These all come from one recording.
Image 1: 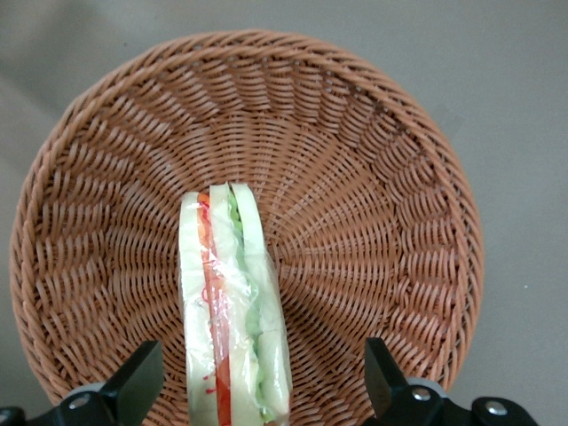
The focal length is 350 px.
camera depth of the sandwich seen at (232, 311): 0.173 metres
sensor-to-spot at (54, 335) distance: 0.220 metres
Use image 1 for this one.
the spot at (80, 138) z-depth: 0.214 metres
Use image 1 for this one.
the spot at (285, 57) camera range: 0.208 metres
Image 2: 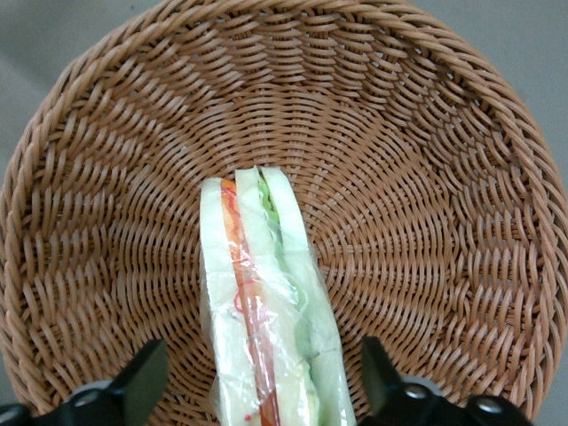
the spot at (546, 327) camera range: 0.171 metres
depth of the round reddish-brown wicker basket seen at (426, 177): 0.214 metres
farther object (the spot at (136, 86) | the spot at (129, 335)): The spot at (129, 335)
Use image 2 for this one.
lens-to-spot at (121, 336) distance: 0.213 metres
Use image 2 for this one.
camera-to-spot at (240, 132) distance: 0.211 metres
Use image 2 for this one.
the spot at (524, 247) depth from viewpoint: 0.182 metres
